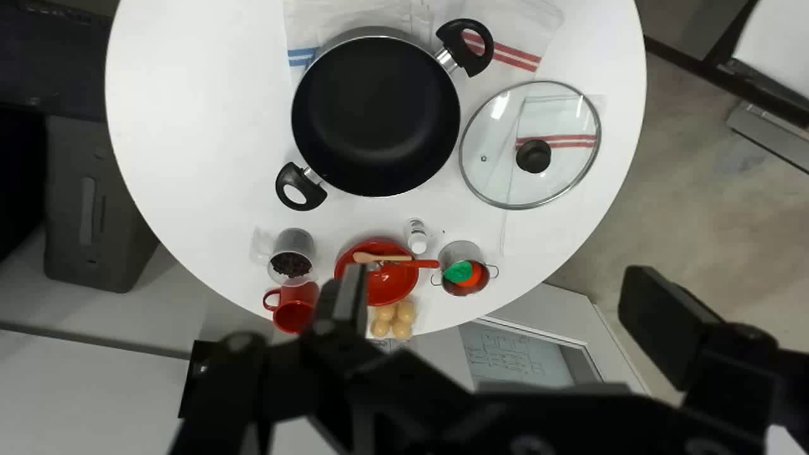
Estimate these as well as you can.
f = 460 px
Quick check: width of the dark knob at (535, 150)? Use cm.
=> Roughly 5.9 cm.
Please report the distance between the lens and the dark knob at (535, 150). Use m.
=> Roughly 0.799 m.
